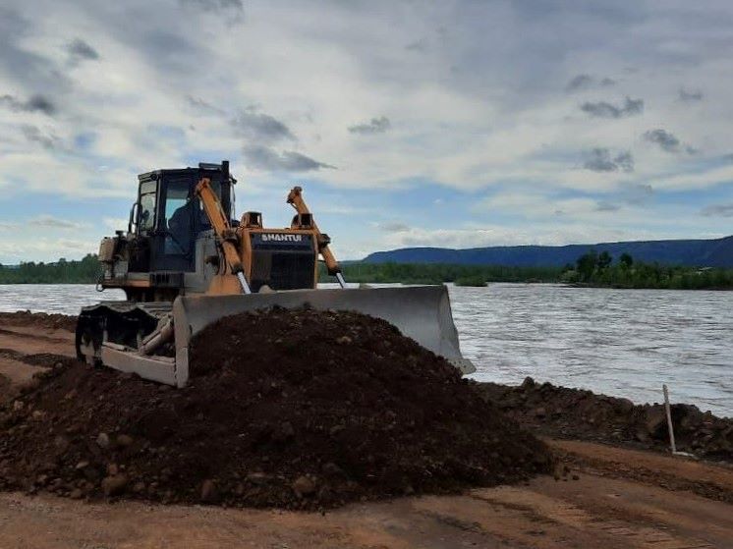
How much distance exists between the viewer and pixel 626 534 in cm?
532

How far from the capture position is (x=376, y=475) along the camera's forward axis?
240 inches

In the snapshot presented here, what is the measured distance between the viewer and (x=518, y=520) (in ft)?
18.1

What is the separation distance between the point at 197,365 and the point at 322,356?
1.25m

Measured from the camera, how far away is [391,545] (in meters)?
5.00

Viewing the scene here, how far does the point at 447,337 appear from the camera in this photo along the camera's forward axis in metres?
9.43

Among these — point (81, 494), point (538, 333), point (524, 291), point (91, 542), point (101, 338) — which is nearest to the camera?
point (91, 542)

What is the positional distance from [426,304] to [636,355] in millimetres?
12290

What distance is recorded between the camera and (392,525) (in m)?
5.39

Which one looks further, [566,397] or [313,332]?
[566,397]

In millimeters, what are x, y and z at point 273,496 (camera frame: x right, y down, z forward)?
(-722, 1726, 5793)

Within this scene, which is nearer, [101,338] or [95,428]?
[95,428]

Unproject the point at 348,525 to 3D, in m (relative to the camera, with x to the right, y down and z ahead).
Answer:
(-0.13, 1.82, 5.38)

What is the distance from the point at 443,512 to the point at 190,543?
6.24ft

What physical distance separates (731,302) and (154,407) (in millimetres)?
53381

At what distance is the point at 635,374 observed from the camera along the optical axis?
16094 millimetres

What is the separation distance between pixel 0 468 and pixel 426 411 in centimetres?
395

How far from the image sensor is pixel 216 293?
33.0 feet

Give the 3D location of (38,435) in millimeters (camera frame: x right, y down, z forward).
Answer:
(-3307, 1626, 7523)

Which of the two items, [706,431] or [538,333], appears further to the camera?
[538,333]

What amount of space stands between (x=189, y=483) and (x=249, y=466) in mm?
491

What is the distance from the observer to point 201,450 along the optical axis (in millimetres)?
6223

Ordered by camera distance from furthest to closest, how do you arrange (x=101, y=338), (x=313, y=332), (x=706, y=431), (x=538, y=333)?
(x=538, y=333), (x=101, y=338), (x=706, y=431), (x=313, y=332)
